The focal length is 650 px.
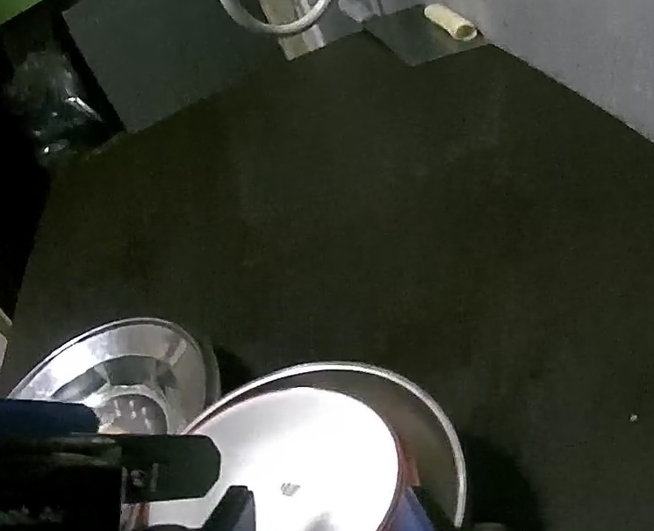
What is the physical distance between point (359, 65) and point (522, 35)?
7.26 inches

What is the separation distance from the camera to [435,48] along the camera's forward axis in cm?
59.5

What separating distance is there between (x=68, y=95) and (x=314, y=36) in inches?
46.00

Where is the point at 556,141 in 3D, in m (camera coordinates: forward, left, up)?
(0.405, -0.150, 0.084)

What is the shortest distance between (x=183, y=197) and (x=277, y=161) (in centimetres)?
8.7

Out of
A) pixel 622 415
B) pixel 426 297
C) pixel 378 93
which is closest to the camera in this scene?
pixel 622 415

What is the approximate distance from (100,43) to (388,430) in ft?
4.118

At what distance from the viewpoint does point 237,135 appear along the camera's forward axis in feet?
1.988

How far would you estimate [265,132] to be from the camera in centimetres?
58.5

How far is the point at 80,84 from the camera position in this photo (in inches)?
72.83

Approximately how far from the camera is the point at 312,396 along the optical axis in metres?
0.224

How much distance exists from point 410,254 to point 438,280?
31mm

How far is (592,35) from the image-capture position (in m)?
0.396

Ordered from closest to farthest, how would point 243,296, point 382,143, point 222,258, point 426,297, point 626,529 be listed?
point 626,529 → point 426,297 → point 243,296 → point 222,258 → point 382,143

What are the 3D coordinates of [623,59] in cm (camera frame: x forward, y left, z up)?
(37.0, -18.7, 13.6)

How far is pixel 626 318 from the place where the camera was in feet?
0.902

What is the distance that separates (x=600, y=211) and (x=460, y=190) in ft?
0.309

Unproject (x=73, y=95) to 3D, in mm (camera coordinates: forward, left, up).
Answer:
(1837, 766, 535)

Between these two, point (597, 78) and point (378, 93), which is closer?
point (597, 78)

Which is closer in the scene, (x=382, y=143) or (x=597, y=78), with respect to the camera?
(x=597, y=78)

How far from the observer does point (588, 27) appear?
1.295 ft

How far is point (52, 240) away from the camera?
23.42 inches

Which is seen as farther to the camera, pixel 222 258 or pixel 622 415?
pixel 222 258
